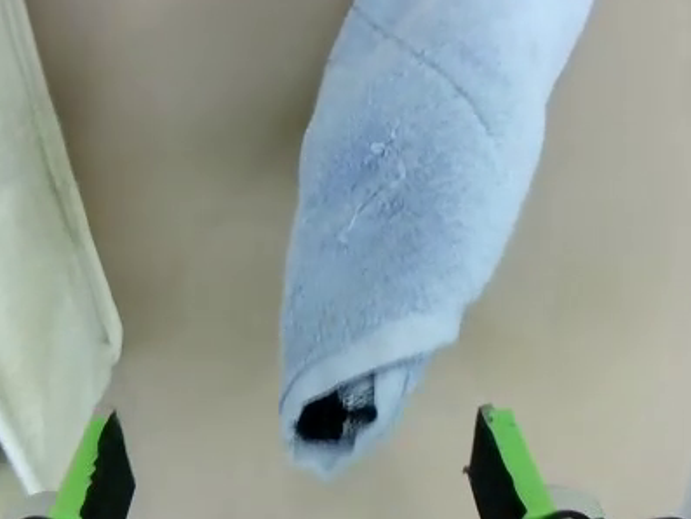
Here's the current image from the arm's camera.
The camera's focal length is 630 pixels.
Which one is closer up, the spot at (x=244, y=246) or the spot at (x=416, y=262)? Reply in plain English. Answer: Comparing the spot at (x=244, y=246) with the spot at (x=416, y=262), the nearer to the camera is the spot at (x=416, y=262).
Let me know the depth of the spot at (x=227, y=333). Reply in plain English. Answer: The distance from the camera to the spot at (x=227, y=333) is 13.2 inches.
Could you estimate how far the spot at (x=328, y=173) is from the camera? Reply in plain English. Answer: From where the picture was taken, the spot at (x=328, y=173) is about 7.1 inches away.
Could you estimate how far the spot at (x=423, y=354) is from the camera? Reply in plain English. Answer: From where the picture was taken, the spot at (x=423, y=354) is about 5.2 inches away.
